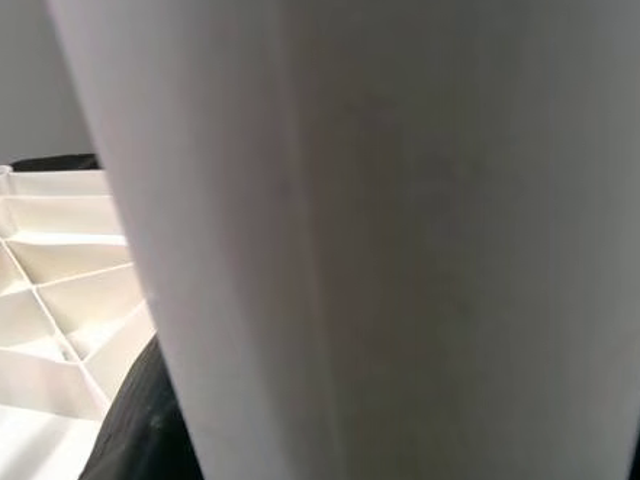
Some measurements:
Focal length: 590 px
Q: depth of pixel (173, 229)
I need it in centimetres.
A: 5.3 cm
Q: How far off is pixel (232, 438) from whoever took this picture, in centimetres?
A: 6.5 cm
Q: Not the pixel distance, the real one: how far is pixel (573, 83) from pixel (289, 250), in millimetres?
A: 26 mm
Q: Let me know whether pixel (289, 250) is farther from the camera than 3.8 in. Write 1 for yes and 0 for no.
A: 0
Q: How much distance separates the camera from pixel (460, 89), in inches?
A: 1.7 in
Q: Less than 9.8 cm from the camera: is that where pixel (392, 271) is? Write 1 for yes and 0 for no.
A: 1
